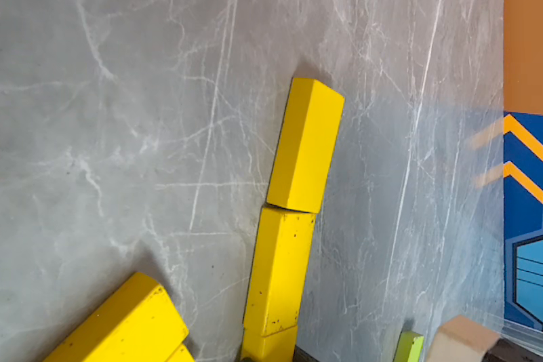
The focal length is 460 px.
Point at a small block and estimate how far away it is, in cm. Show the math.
Pixel: (284, 240)
Opposite edges: (268, 335), (289, 211)
Apparent span = sqrt((289 - 268)**2 + (335 - 211)**2) = 126 px
Actual span ~ 6.0 cm
Depth = focal length * actual span / apparent span = 460 * 6.0 / 126 = 21.9 cm
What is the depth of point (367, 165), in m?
0.31
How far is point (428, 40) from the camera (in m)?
0.34
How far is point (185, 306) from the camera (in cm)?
20.0
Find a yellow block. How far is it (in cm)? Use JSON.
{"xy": [311, 122], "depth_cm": 22.3}
